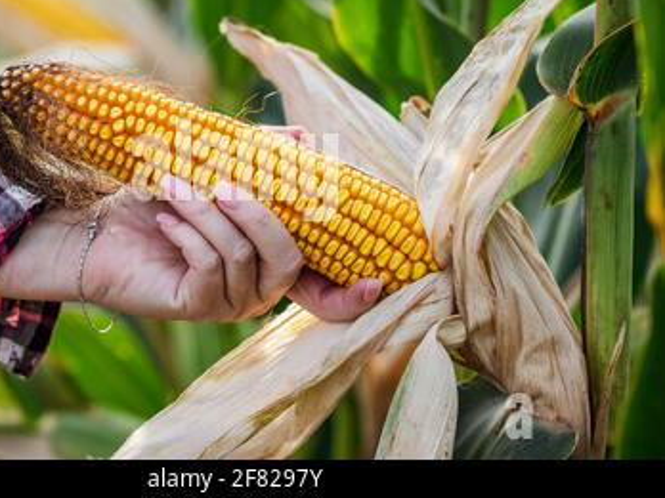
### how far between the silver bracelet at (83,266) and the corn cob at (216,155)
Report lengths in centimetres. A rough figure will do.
~8 cm

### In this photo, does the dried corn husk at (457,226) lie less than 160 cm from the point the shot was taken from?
Yes

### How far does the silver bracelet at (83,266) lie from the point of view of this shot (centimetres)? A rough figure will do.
~103 cm

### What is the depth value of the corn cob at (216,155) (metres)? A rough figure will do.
~0.99 m

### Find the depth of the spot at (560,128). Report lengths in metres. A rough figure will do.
~1.02 m

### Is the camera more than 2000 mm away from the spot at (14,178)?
No

